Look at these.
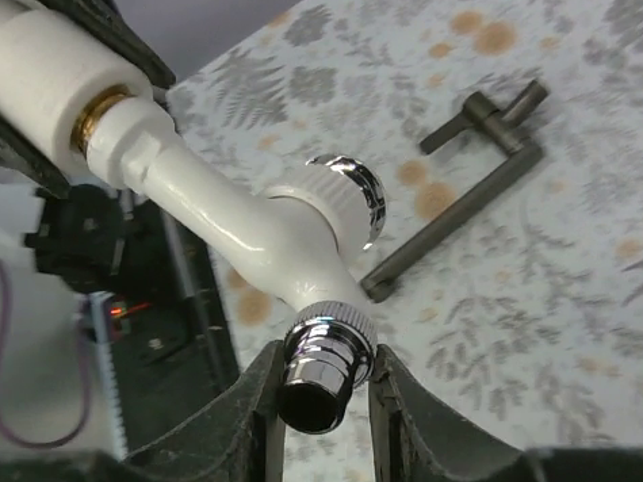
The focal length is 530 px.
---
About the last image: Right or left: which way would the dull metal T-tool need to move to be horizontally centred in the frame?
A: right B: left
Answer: B
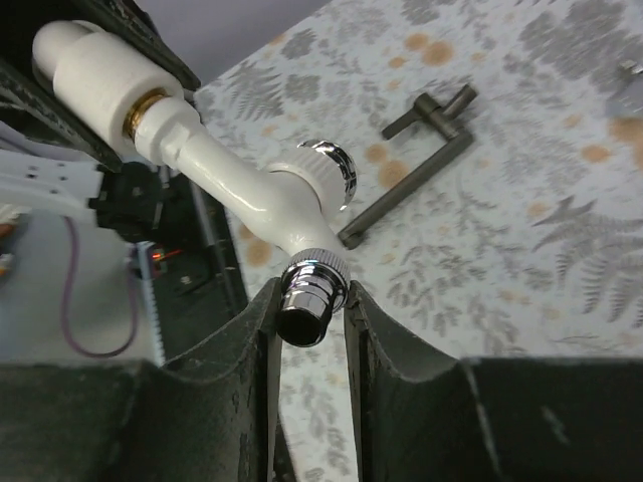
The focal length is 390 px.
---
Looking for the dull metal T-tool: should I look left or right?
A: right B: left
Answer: A
